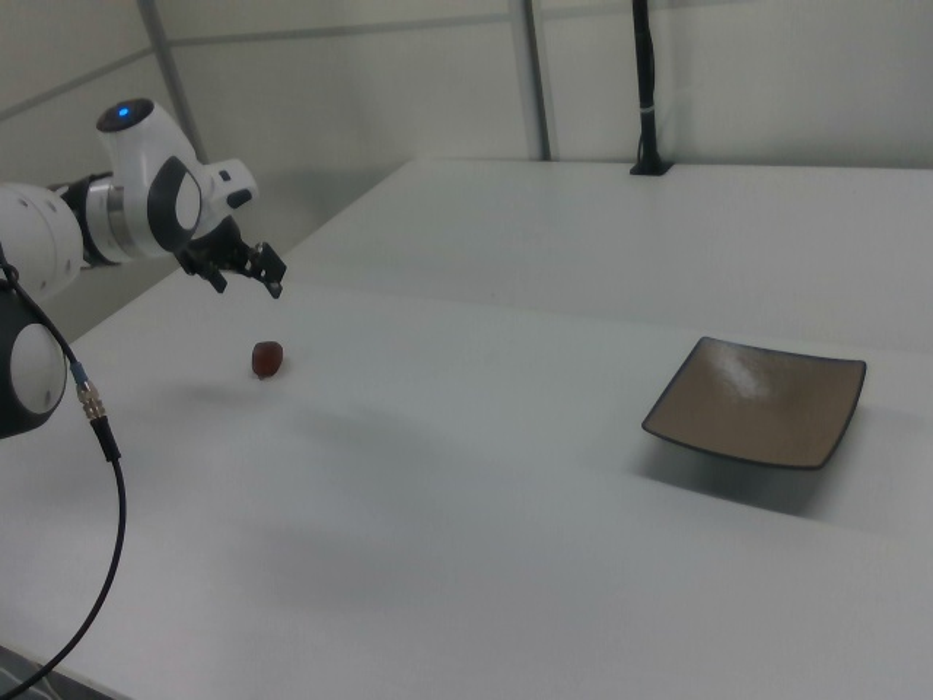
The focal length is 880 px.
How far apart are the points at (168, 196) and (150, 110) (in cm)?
10.8
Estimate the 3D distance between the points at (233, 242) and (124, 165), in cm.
21.4
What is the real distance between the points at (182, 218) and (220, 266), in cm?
23.1
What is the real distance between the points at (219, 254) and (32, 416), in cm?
54.9
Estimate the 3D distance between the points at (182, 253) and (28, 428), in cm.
60.4
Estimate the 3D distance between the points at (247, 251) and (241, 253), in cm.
0.8
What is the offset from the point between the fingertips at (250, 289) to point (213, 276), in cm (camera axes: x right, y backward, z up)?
-4.9, 1.6, 1.8
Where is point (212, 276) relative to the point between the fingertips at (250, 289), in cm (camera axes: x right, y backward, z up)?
-5.1, 1.8, 1.8
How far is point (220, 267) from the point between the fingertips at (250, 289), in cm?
7.0
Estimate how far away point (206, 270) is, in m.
1.25
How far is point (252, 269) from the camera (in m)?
1.24
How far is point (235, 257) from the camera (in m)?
1.21
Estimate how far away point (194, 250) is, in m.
1.17
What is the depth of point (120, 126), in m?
1.01
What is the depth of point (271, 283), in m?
1.26
